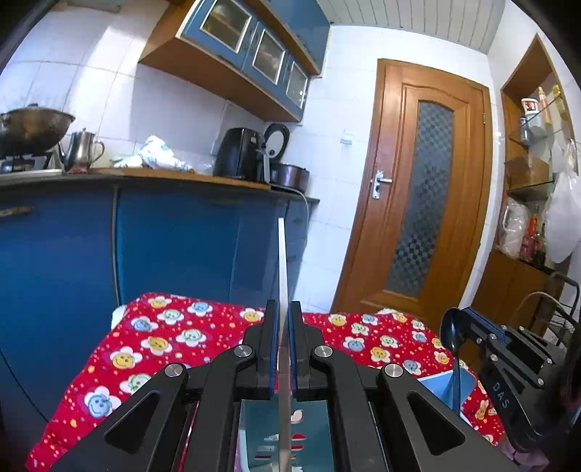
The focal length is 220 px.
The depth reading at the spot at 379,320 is 41.4 cm.
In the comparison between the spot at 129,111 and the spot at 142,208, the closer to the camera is the spot at 142,208.
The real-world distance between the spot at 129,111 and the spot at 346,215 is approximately 135.1 cm.
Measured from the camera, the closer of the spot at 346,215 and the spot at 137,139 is the spot at 137,139.
